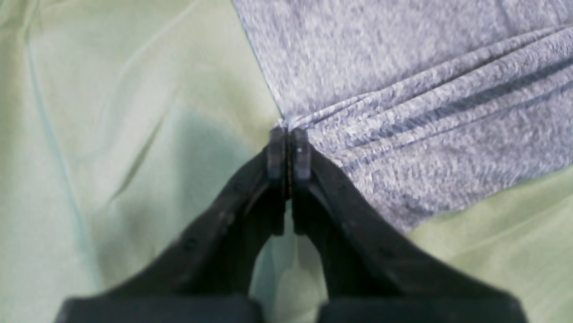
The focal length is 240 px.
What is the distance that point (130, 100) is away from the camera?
153 mm

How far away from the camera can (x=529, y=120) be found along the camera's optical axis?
144 millimetres

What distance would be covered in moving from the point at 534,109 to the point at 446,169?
0.224ft

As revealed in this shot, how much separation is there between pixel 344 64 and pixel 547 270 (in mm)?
169

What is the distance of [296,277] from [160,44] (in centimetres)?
17.0

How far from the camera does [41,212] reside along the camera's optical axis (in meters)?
0.145

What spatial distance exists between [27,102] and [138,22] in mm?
91

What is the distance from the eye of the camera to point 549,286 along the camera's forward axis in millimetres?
135

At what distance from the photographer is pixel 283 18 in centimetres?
16.0

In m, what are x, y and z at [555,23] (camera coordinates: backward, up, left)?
(-0.159, 0.095, -0.179)

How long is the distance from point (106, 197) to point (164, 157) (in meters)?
0.042

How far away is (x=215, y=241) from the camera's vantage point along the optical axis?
0.207 feet

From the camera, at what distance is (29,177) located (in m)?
0.148

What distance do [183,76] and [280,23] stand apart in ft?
0.236

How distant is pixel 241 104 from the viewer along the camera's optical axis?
151 millimetres

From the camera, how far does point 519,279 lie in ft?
0.445

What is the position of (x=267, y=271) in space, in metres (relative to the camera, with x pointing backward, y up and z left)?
(-0.139, -0.061, 0.014)

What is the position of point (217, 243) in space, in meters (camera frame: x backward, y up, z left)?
(-0.063, -0.021, 0.019)
